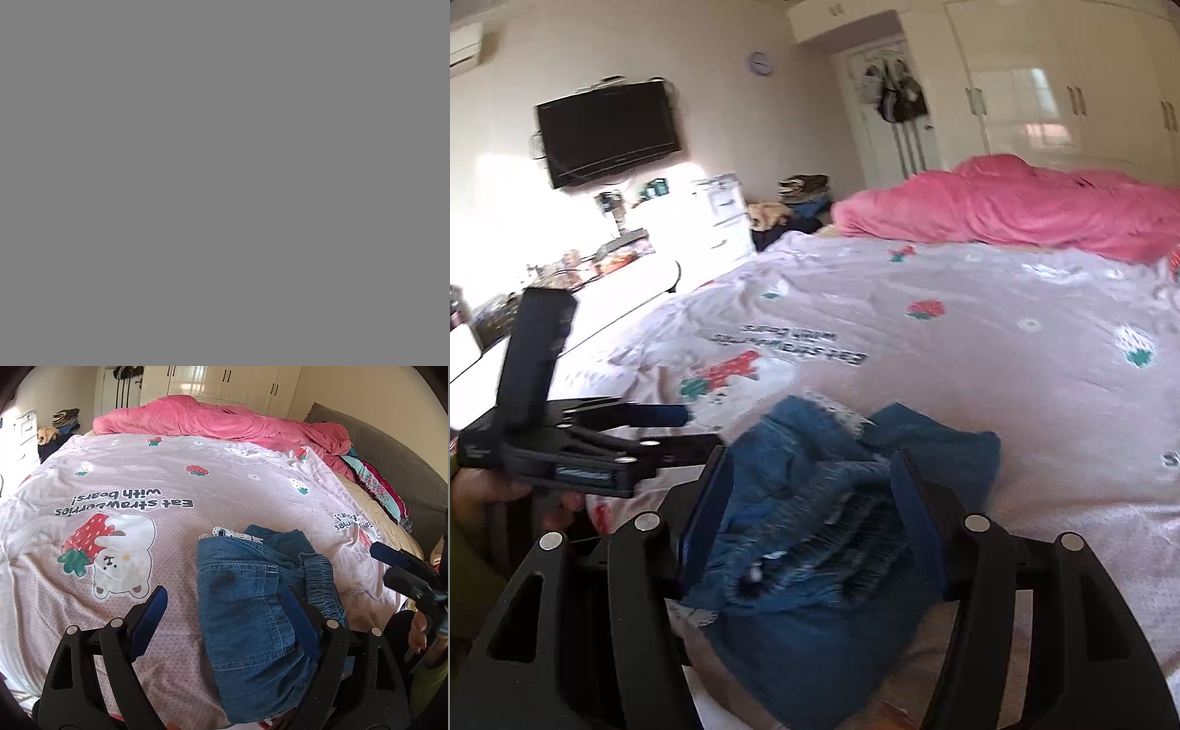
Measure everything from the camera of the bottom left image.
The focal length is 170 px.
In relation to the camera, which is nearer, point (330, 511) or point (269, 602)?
point (269, 602)

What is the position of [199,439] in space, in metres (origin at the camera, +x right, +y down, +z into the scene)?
(-0.089, -0.383, 0.545)

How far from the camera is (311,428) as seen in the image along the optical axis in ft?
3.340

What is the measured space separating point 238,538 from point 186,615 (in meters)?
0.098

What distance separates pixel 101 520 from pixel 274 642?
0.938ft

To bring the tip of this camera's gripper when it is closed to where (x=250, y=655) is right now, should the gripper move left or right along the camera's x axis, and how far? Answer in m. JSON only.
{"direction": "right", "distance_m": 0.022}

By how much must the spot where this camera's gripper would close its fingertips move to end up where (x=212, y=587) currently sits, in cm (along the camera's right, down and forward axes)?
(-1.0, 0.4, 2.3)

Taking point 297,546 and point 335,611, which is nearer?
point 335,611

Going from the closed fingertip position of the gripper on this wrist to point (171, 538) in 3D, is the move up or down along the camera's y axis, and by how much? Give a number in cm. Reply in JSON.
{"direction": "up", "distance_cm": 4.4}

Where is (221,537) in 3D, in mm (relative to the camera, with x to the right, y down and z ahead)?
(-2, -7, 179)

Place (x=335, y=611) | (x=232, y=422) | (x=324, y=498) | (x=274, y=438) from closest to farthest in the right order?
(x=335, y=611), (x=324, y=498), (x=232, y=422), (x=274, y=438)

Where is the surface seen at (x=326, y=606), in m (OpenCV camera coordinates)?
(0.098, 0.060, 0.137)

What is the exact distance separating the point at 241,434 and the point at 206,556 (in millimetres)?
779

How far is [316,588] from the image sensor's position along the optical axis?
0.494 feet

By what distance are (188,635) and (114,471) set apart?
381mm

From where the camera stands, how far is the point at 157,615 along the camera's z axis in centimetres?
9.3

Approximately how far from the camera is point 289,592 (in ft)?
0.340

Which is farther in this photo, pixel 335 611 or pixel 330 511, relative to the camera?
pixel 330 511

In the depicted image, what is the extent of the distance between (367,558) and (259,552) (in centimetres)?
31.4

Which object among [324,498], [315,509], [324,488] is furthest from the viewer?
[324,488]

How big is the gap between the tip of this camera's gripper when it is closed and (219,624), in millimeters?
35

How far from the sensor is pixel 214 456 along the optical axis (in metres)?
0.491

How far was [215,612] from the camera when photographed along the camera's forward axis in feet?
0.472

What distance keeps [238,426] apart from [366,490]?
36.92 inches

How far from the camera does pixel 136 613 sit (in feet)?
0.254

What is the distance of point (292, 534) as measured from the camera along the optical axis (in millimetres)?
261

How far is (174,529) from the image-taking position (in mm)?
248
